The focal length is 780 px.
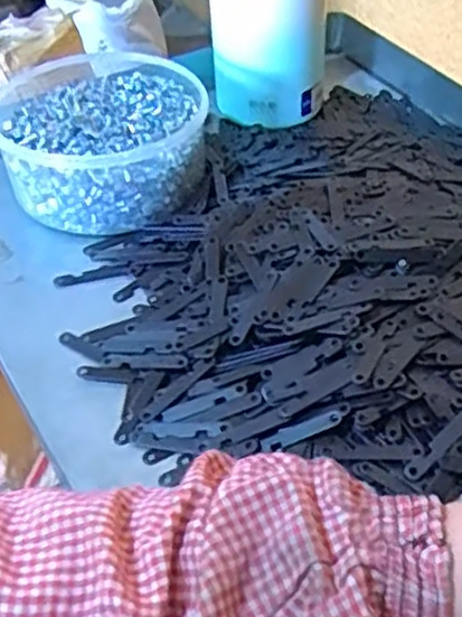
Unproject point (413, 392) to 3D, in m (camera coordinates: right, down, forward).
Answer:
(0.096, 0.044, 0.408)

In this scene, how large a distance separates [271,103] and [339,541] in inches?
16.47

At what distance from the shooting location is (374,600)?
274 millimetres

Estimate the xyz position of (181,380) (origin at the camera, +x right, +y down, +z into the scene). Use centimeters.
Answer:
(-2.7, 4.0, 44.2)

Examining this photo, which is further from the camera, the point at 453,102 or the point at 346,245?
the point at 453,102

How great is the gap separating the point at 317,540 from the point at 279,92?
42.0cm

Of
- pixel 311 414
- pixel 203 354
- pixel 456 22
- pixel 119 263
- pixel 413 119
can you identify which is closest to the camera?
pixel 311 414

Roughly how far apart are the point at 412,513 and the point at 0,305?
32.5 cm

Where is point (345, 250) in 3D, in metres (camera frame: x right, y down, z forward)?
(0.068, -0.035, 0.464)

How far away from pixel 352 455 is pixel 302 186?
0.206 meters

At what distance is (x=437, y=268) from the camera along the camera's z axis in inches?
18.05

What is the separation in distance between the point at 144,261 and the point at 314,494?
0.866 ft

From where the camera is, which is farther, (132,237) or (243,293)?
(132,237)

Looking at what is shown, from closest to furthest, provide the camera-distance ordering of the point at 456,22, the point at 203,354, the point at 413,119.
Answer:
the point at 203,354 → the point at 413,119 → the point at 456,22

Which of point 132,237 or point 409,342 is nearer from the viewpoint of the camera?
point 409,342

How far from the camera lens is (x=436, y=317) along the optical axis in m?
0.430

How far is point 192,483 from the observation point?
0.314 metres

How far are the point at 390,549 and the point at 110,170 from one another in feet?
1.089

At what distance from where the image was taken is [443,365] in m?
0.416

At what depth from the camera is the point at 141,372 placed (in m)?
0.452

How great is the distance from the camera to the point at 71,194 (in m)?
0.534

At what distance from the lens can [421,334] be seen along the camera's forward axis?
425 mm

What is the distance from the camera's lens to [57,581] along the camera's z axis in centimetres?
29.2
